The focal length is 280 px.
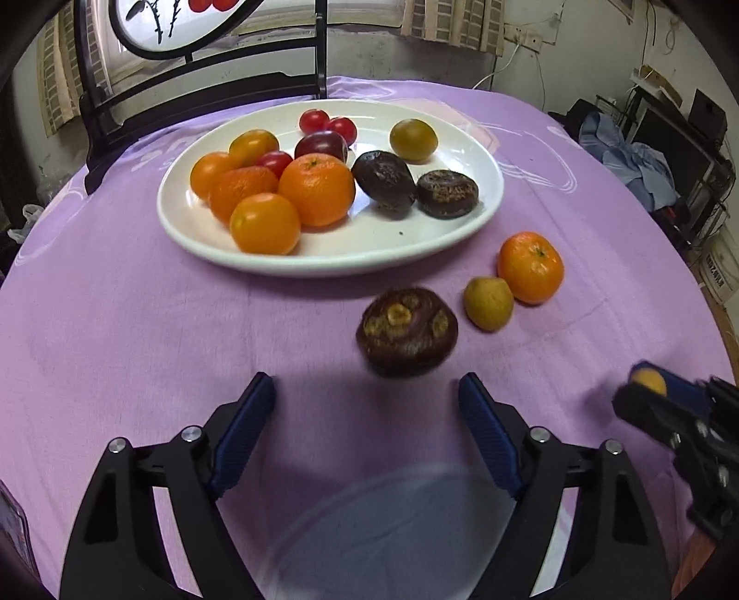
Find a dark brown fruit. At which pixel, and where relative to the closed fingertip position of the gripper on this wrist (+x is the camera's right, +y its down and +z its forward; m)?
(406, 331), offset (0.017, -0.024, -0.019)

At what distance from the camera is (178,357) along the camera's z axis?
0.393 feet

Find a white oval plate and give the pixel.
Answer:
(484, 203)

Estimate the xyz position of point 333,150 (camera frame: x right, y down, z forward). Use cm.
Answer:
(-2.1, -10.4, 17.3)

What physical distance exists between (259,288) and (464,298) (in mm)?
107

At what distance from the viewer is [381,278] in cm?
15.3

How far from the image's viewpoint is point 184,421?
10.3 cm

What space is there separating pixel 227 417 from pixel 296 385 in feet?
0.131

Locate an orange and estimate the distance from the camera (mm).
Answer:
(530,266), 135 mm

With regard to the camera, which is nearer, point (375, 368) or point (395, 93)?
point (375, 368)

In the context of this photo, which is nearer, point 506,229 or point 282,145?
point 506,229

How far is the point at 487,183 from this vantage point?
0.571 feet

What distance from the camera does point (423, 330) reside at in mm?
110

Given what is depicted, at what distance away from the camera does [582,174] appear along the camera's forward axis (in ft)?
0.828

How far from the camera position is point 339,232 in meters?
0.163

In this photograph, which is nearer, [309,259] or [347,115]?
[309,259]

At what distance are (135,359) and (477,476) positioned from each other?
18.0 centimetres

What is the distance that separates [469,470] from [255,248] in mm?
138

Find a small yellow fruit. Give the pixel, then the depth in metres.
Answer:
(488, 303), 0.125 metres

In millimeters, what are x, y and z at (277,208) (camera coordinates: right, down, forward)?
(-41, -45, 124)

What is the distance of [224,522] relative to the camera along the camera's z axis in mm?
81
